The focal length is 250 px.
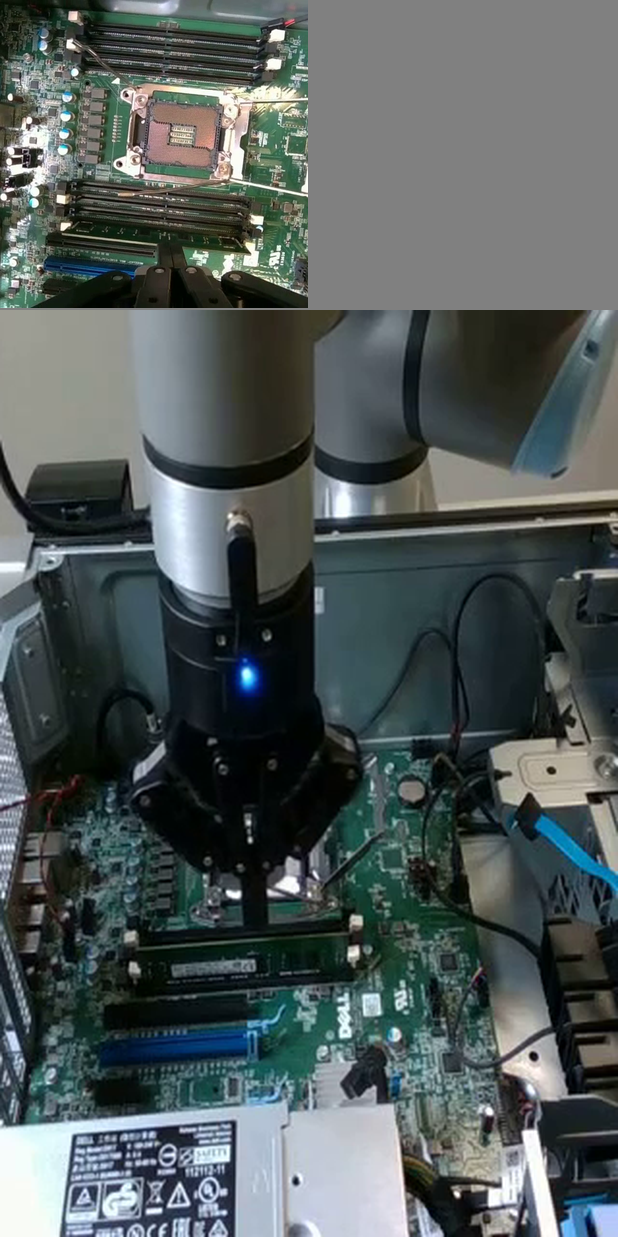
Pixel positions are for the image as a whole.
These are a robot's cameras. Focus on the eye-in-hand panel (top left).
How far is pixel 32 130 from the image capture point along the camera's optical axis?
0.206 m

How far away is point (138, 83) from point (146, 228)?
0.381ft

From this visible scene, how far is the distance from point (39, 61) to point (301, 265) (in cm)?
26.8

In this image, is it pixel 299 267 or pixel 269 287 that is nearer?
pixel 269 287

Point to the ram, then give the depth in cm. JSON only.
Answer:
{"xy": [202, 237], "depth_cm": 19.4}

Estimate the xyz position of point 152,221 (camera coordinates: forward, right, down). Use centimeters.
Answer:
(20.8, -0.1, 5.6)

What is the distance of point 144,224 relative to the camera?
0.680 feet

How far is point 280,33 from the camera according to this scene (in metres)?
0.180

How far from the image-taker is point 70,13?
182mm

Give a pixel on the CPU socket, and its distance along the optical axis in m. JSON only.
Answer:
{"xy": [180, 135], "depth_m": 0.203}

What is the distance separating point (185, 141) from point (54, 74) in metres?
0.118

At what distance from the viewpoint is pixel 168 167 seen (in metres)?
0.204

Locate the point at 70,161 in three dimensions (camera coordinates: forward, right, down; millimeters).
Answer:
(206, -68, 7)

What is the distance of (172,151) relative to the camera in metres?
0.202

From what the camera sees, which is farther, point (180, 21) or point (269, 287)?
point (180, 21)

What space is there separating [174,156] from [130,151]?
0.114 feet

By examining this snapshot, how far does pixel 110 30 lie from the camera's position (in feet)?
0.644

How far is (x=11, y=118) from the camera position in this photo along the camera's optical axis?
20.3 centimetres
